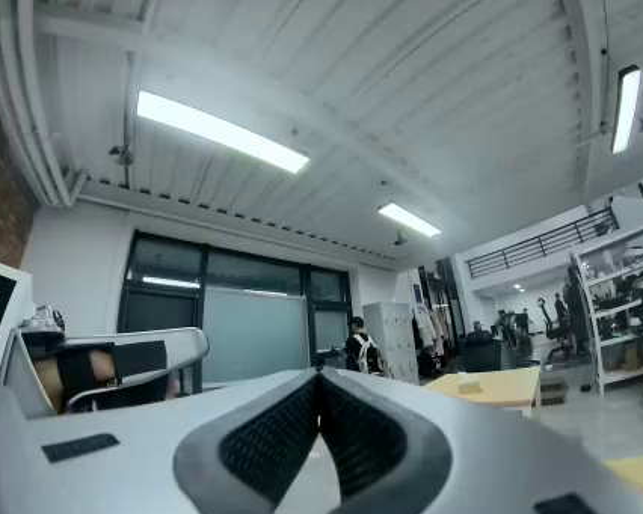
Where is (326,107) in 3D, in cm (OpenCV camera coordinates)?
(3.9, -111.7, 152.8)

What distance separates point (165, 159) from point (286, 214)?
1562 mm

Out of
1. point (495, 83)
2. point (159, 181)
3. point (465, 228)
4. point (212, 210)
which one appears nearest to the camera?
point (495, 83)

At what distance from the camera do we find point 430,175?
2294 mm

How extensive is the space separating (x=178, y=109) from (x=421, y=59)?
1551 millimetres

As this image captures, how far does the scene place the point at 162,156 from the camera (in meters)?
1.777

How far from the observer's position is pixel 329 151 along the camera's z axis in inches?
77.01

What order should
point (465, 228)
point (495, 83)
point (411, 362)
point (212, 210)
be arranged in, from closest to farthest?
1. point (495, 83)
2. point (212, 210)
3. point (465, 228)
4. point (411, 362)

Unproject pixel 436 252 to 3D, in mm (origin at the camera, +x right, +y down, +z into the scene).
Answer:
(2253, -88, 4179)

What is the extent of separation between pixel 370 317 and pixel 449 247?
199.9cm

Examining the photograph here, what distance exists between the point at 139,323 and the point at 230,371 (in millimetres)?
1241

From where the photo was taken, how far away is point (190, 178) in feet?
6.943

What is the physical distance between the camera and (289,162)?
1.574 m

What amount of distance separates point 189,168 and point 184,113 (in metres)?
1.015

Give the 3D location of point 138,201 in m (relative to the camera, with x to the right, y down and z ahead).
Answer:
(-2.097, -0.639, 2.166)

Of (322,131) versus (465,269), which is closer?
(322,131)

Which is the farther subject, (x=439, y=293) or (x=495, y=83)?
(x=439, y=293)

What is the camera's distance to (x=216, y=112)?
1.469m

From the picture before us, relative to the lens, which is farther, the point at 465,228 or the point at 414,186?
the point at 465,228

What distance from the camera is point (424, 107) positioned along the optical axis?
1.511 meters

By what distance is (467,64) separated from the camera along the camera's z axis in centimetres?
112.9

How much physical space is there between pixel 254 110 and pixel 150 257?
7.087 feet

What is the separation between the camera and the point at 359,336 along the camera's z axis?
120.19 inches
